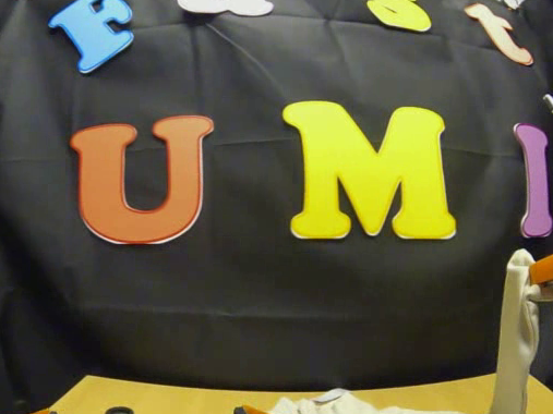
line length the tabletop at pixel (154, 409) to pixel (359, 260) (cm): 47.8
estimated depth of pixel (361, 365) (cm): 64.4
pixel (266, 49) range from camera (cm): 69.3
more distant of the tabletop at pixel (154, 409) / pixel (84, 167): pixel (84, 167)
pixel (359, 260) depth (from camera) (cm): 65.1
pixel (244, 360) depth (from camera) (cm): 62.8
